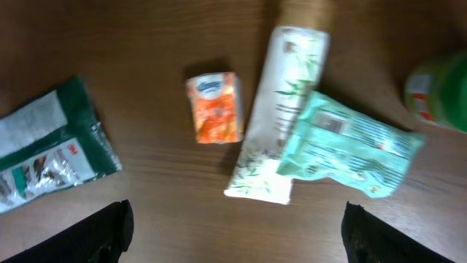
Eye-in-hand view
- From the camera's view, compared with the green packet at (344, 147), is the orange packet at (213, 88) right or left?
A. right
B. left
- B
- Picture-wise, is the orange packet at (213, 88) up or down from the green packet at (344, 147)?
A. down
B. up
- B
